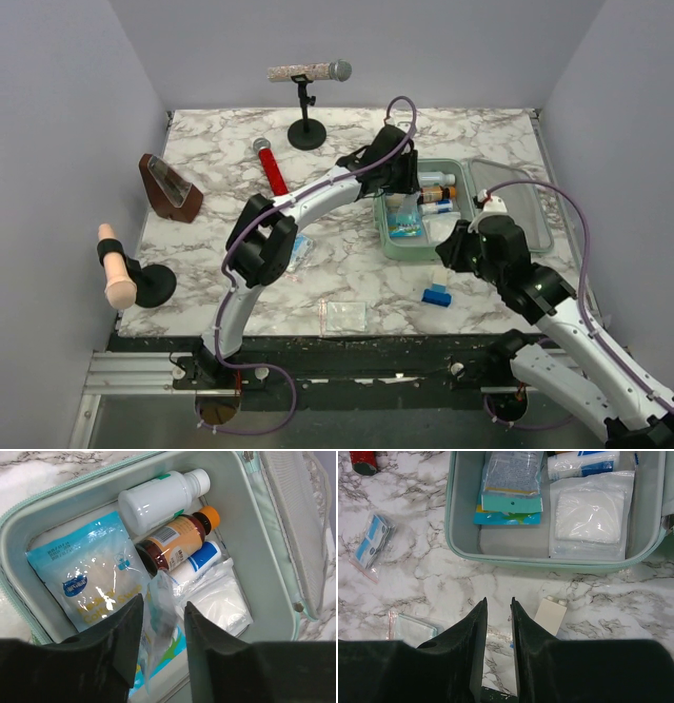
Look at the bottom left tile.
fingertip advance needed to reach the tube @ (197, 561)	0.085 m
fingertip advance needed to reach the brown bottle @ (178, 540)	0.082 m
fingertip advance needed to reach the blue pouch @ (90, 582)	0.044 m
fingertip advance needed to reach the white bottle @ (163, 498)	0.106 m
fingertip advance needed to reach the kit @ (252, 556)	0.100 m
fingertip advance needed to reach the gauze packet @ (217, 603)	0.065 m
